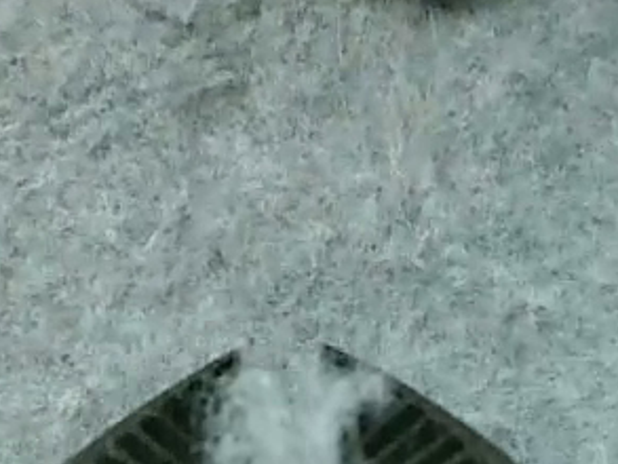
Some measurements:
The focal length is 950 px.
1. Measured from the camera, is pixel (471,435) farther than pixel (302,79)? (yes/no)
No.
2. Measured from the camera, is pixel (256,462) farther than pixel (3,110)? (yes/no)
No.
3. what is distance between pixel (484,271) and pixel (471,435)
122mm.
4. Guess how far pixel (399,266) is from the lens.
230mm.
5. Need depth of pixel (549,427) from the camera.
225mm.
6. Estimate the distance between the camera and pixel (484,271).
229mm.
